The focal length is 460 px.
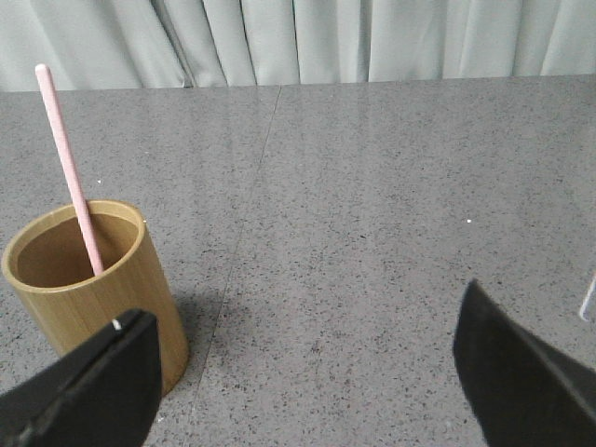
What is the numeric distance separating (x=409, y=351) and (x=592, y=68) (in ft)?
1.917

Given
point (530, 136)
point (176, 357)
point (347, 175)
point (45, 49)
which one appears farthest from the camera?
point (45, 49)

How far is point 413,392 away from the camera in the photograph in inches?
12.79

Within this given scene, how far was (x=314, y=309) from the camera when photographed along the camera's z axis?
1.271 ft

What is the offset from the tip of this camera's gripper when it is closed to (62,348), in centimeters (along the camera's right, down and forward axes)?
(-14.5, 5.1, 16.5)

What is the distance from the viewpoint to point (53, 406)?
7.3 cm

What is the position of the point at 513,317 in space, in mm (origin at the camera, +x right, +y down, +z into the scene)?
(173, 83, 367)

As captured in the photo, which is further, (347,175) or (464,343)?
(347,175)

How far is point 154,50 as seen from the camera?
0.734 metres

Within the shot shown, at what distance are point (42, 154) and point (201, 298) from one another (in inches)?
14.67

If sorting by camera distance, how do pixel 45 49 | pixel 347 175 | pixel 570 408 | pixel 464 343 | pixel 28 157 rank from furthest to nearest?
pixel 45 49 > pixel 28 157 > pixel 347 175 > pixel 464 343 > pixel 570 408

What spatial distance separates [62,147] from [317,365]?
232 millimetres

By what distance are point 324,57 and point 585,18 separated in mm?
367

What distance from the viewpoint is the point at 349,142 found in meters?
0.593

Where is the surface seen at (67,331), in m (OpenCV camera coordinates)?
(-0.132, 0.069, 0.268)

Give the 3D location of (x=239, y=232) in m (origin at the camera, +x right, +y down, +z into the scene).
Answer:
(-0.057, 0.020, 0.471)

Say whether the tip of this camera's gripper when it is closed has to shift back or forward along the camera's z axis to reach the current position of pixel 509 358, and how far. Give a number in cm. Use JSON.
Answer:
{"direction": "back", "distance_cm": 2.8}

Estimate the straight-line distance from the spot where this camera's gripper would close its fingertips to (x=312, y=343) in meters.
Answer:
0.255

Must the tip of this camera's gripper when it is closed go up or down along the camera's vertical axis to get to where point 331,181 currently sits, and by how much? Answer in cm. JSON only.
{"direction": "up", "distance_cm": 6.9}

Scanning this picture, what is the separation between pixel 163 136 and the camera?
639 mm

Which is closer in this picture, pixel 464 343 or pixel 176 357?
pixel 464 343

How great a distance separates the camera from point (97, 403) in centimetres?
8.6

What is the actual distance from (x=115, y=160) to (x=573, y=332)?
532mm

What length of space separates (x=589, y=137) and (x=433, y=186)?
0.220 metres

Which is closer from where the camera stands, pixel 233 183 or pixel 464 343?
pixel 464 343

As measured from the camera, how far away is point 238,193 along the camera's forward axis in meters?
0.524

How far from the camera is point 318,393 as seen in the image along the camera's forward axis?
329 mm
